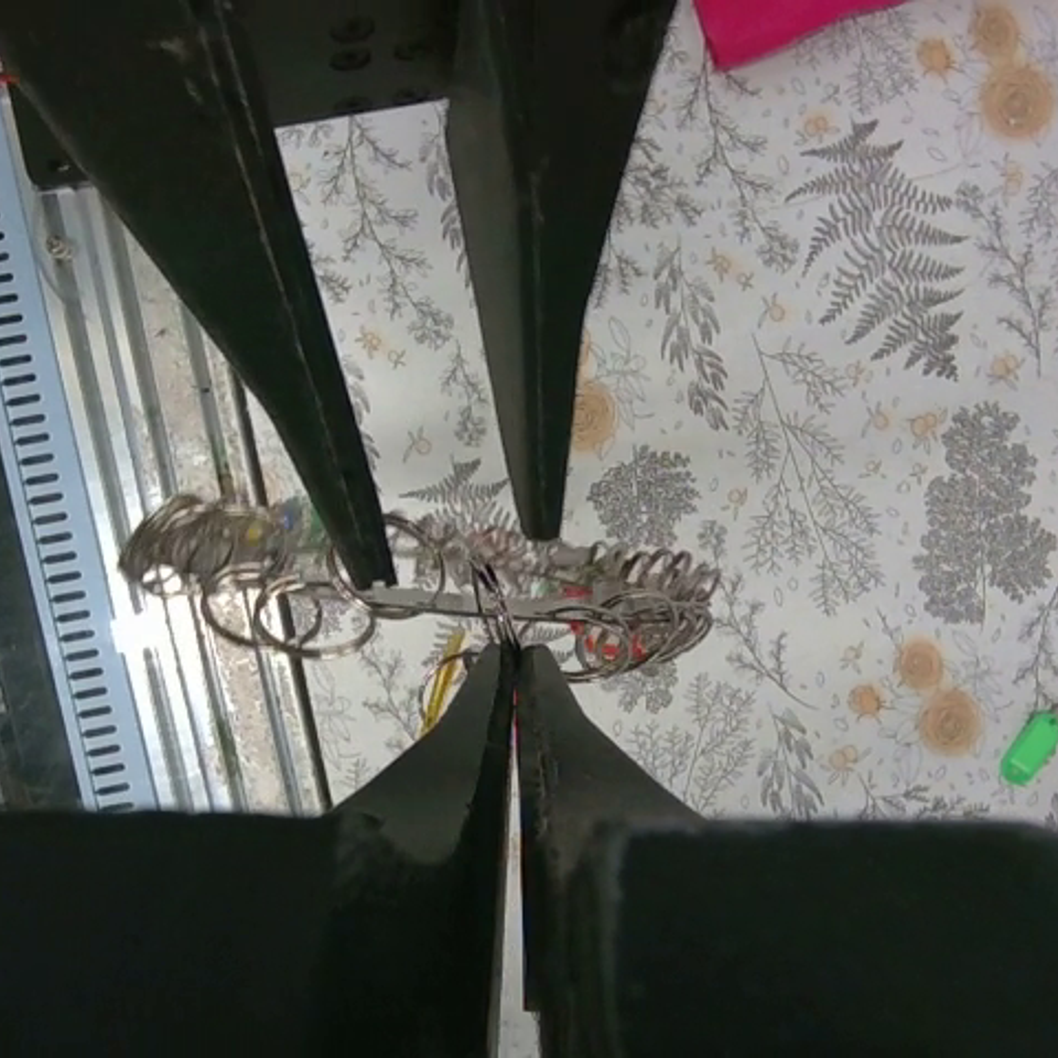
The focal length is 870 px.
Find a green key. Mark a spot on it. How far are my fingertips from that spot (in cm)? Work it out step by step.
Where the fingertips would meet: at (517, 647), depth ~ 14.9 cm
Green key: at (1039, 737), depth ~ 51.7 cm
Ahead = object depth - fingertip depth = 51.7 - 14.9 = 36.8 cm
Right of the fingertips ~ 31.4 cm
Down from the fingertips ~ 10.1 cm
Straight-line distance = sqrt(ahead**2 + right**2 + down**2) = sqrt(36.8**2 + 31.4**2 + 10.1**2) = 49.4 cm
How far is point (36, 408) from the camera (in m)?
0.46
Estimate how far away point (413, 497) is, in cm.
48.5
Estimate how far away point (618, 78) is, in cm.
9.7
